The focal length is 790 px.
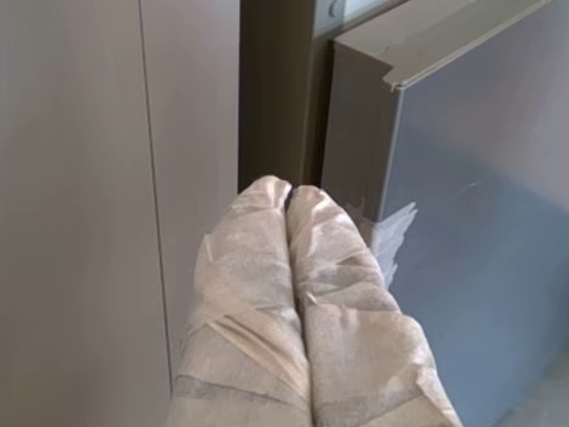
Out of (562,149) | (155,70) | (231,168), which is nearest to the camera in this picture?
(155,70)

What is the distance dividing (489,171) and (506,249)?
0.159 meters

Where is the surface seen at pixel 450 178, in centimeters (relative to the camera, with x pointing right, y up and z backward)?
(10.9, 2.3, -54.6)

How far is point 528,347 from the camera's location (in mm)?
1038

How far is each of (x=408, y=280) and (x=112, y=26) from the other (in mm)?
312

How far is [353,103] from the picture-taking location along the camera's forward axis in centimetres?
46.5

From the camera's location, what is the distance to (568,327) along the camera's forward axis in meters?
1.189

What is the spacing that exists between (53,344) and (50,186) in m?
0.114

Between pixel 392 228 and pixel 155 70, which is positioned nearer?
pixel 155 70

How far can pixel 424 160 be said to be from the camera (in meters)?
0.498

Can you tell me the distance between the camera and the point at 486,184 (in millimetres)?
604

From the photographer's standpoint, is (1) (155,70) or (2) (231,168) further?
(2) (231,168)

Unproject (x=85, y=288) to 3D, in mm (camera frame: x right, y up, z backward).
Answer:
(-118, -44, -450)

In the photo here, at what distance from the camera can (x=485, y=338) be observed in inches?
33.16

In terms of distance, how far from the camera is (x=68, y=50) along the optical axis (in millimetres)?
355

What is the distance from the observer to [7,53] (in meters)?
0.331

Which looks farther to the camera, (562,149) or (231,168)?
(562,149)

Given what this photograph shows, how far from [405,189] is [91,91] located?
0.693 ft

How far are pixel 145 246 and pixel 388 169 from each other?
15.1 cm

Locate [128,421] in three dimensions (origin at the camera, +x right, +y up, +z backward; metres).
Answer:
(-0.117, -0.154, -0.568)

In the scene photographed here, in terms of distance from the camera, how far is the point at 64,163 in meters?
0.388

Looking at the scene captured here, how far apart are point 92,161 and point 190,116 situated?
0.068 metres

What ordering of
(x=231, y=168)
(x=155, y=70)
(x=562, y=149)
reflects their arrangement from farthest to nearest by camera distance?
(x=562, y=149)
(x=231, y=168)
(x=155, y=70)
